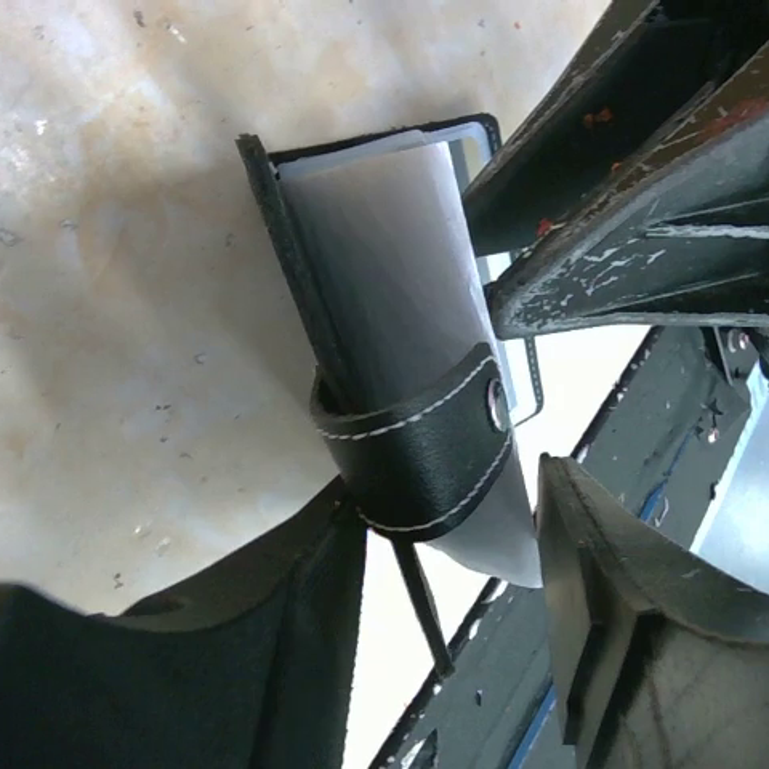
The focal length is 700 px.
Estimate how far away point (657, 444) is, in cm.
33.7
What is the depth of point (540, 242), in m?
0.140
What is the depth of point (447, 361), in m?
0.117
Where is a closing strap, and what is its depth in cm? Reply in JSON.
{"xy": [420, 452], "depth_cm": 11.2}
